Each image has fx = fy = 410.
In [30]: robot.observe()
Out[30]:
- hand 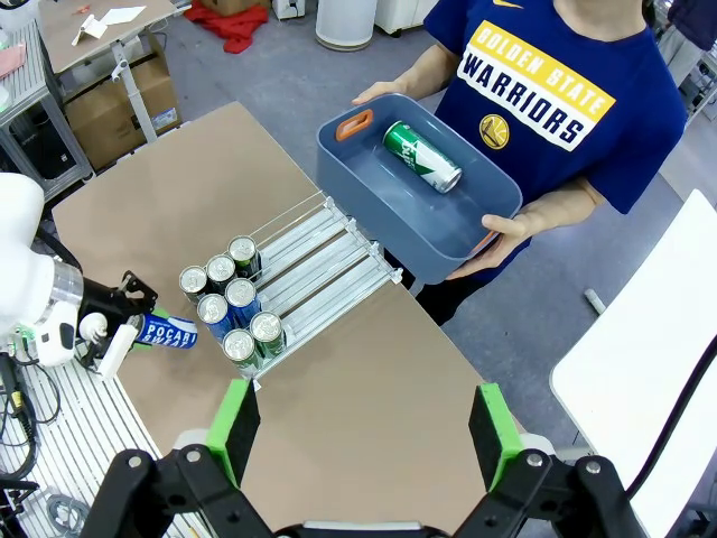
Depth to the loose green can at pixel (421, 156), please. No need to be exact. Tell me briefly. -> Around 66 cm.
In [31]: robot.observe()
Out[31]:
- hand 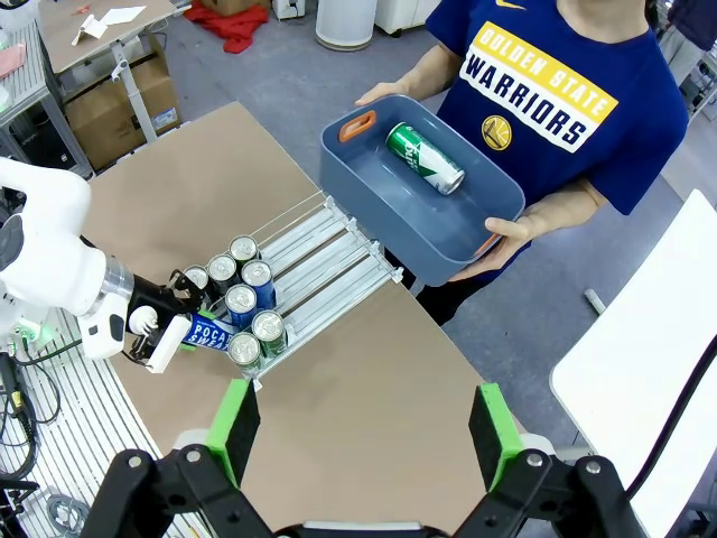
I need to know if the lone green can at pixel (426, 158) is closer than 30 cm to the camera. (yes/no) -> no
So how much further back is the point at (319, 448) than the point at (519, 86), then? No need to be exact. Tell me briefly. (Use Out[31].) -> Looks like 11 cm.
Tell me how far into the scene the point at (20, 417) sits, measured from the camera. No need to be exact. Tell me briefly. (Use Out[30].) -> Its depth is about 71 cm.
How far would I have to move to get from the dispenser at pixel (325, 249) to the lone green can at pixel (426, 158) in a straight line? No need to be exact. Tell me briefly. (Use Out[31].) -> My estimate is 31 cm.
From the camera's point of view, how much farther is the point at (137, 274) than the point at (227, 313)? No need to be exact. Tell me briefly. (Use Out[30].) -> 17 cm.
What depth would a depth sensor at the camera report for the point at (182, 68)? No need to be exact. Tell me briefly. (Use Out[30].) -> Approximately 254 cm.
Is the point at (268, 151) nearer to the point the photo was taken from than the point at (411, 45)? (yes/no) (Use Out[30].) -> yes
